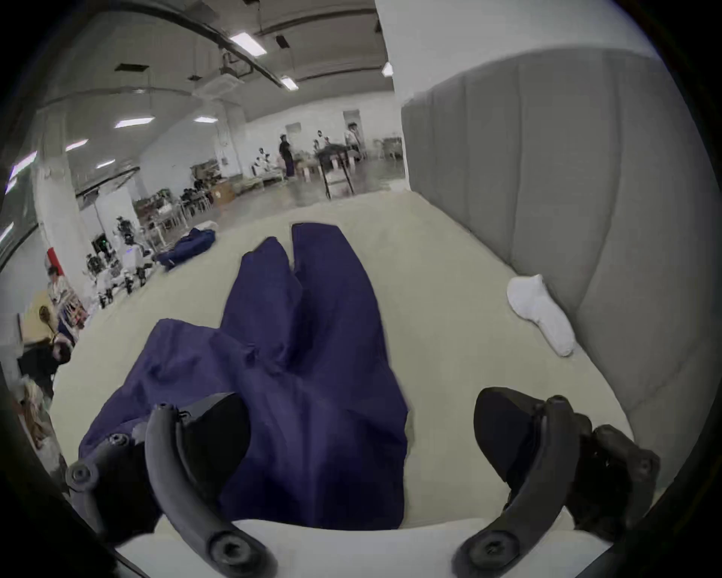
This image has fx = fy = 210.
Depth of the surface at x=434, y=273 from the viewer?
I'd say 14.0 in.
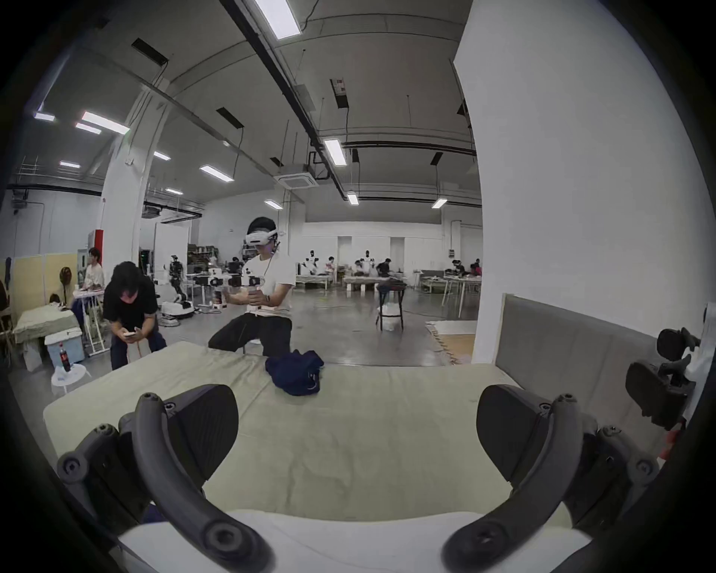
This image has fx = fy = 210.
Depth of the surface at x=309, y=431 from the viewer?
I'd say 21.2 in.
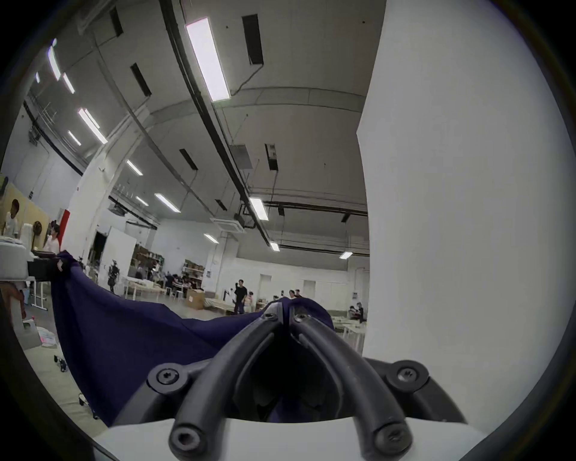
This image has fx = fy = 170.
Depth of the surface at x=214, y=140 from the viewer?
I'd say 100.4 in.
